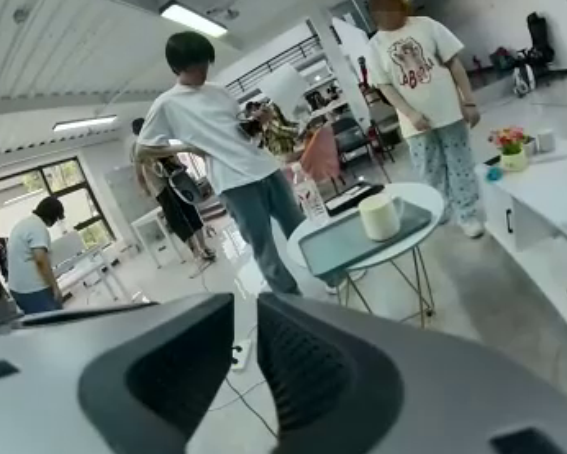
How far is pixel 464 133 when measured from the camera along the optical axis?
1192 mm

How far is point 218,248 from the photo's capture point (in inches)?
123.04

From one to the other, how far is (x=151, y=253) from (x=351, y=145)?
10.627 ft

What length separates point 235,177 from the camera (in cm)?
111.4

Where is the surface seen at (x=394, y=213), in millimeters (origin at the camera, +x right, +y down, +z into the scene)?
(267, -25, 593)

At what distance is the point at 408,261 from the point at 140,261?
4004 millimetres

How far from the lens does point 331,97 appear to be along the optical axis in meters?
3.740

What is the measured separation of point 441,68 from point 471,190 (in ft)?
2.355

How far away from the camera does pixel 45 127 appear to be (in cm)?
270.6

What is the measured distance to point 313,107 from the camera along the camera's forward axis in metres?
3.825

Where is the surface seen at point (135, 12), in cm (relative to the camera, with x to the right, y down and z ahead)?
(-149.2, -218.6, 164.2)

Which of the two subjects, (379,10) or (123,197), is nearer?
(379,10)

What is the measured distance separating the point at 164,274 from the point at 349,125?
330.8 cm

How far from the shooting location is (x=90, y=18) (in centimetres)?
137.1

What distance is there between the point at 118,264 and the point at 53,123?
9.326 feet

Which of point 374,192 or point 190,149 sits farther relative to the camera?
point 190,149

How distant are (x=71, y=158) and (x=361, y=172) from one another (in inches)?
213.25

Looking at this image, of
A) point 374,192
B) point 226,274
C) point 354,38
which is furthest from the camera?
point 354,38

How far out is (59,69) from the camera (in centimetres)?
176.5

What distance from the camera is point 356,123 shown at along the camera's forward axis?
344.6 cm

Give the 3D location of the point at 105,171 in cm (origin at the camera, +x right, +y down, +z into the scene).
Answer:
(-356.5, -100.0, 409.5)

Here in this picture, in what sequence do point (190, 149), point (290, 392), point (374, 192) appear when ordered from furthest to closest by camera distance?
1. point (190, 149)
2. point (374, 192)
3. point (290, 392)

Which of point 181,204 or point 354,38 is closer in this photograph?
point 181,204
